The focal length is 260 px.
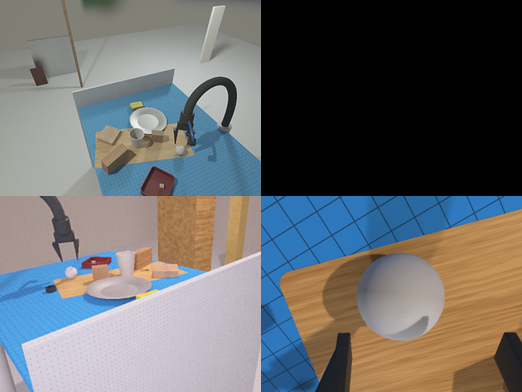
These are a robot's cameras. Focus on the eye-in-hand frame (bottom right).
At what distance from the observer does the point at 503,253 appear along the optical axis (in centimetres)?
20.1

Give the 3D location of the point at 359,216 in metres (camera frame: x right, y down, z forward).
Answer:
(-0.023, -0.054, 0.180)

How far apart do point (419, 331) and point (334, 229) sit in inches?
3.59

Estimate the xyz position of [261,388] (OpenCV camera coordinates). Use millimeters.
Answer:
(-112, 80, 225)

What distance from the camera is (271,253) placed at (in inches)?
7.21

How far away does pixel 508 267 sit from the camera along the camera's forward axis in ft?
0.67

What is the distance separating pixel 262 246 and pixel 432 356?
0.523 feet

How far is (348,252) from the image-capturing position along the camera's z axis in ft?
0.62

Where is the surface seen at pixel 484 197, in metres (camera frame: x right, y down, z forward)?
(0.064, -0.067, 0.184)

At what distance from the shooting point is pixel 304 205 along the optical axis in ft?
0.57

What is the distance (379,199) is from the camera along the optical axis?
17.7cm

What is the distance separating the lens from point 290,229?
0.18 meters

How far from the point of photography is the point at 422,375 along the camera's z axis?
235 millimetres

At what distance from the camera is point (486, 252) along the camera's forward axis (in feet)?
0.65
